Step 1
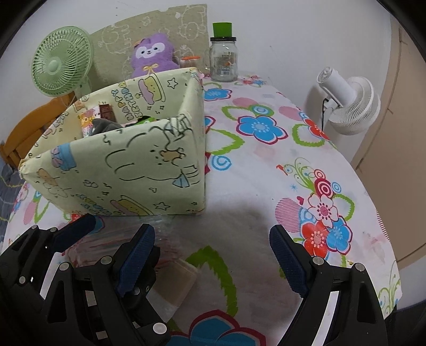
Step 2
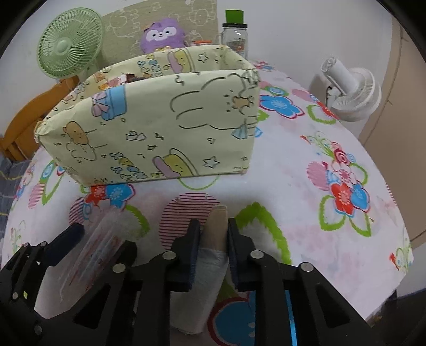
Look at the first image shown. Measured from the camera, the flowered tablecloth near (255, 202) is 0.158 meters away.
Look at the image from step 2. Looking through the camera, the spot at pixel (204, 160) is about 0.132 meters away.
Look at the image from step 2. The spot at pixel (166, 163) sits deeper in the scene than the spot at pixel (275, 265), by 0.063 meters.
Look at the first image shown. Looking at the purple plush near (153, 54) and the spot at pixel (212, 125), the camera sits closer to the spot at pixel (212, 125).
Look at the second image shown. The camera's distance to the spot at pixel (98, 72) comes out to 0.157 meters.
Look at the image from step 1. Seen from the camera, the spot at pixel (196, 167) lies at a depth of 0.104 meters.
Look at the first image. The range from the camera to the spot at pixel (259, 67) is 0.491 meters.
